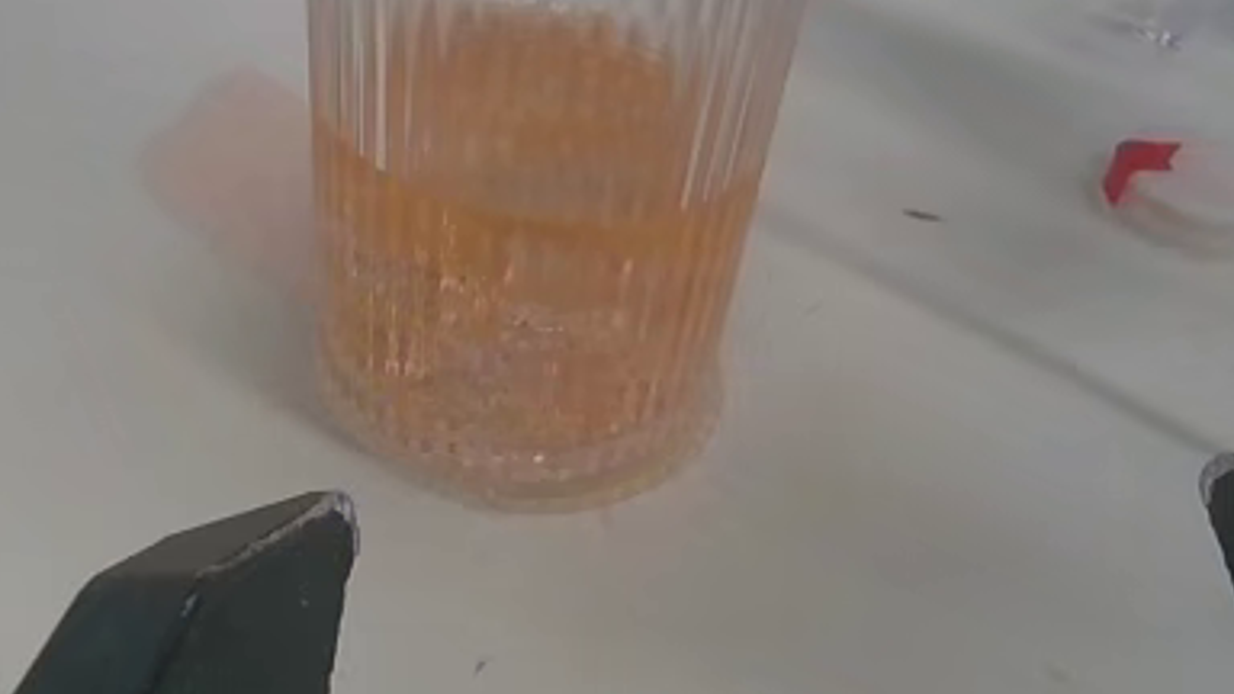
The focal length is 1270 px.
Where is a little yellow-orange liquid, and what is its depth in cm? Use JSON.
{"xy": [528, 223], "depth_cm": 17.0}
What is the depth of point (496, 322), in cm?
18.0
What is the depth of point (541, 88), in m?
0.16
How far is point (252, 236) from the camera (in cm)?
24.0
